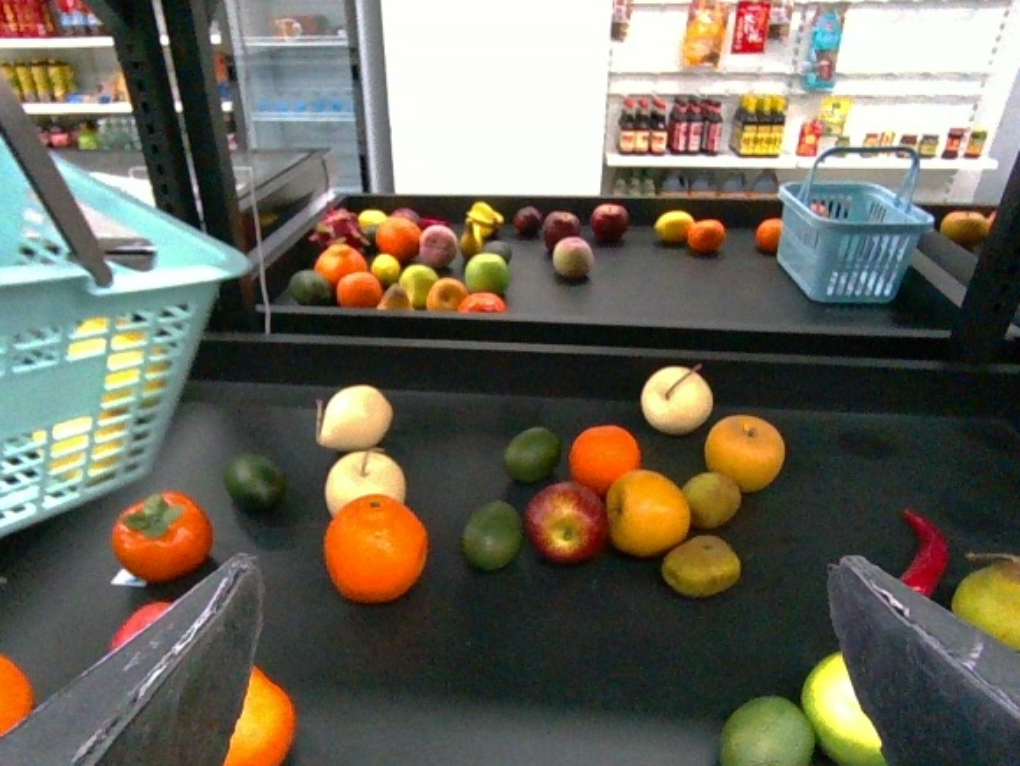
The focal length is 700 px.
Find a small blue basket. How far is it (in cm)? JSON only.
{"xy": [847, 241], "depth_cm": 122.4}
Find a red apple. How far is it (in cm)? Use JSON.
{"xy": [567, 520], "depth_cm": 66.3}
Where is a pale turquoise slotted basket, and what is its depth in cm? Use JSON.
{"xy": [43, 329], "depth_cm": 39.9}
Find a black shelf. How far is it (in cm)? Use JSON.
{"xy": [501, 698], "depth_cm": 56.2}
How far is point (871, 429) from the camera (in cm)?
89.5
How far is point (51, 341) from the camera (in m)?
0.407
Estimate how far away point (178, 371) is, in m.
0.494
